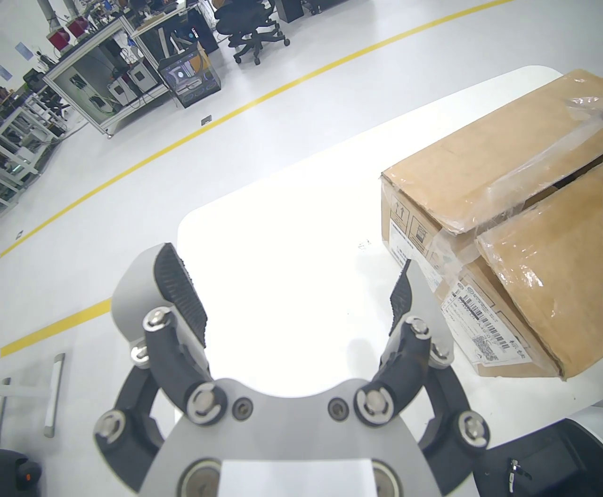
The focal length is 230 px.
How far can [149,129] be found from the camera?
2.477m

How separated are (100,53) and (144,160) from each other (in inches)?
67.37

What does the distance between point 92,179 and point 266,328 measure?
3122 mm

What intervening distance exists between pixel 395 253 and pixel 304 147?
1.354 meters

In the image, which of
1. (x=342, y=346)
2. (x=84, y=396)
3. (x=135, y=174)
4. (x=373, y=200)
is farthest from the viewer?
(x=135, y=174)

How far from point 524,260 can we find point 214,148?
207.4 cm

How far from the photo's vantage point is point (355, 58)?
184.1cm

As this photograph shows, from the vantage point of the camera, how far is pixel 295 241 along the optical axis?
0.455 metres

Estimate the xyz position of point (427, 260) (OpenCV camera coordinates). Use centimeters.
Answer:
(16.1, 1.1, 26.6)

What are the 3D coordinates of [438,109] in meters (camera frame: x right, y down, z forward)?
(0.331, -0.323, 0.488)

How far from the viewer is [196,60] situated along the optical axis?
85.22 inches

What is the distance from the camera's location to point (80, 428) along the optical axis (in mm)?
1080

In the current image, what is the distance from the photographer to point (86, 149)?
290.7 cm

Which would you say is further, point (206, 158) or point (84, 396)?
point (206, 158)

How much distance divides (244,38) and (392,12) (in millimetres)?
1630

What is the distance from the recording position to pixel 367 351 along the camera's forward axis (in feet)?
1.085

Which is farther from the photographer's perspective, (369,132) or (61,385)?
(61,385)

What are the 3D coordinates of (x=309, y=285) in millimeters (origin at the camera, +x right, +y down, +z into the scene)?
(29, 62, 404)

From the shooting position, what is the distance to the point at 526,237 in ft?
0.600

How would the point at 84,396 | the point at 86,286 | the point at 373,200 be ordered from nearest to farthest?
the point at 373,200 < the point at 84,396 < the point at 86,286

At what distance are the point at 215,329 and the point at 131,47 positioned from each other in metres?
3.893

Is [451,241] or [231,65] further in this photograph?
[231,65]

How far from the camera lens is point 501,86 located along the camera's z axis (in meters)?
0.461
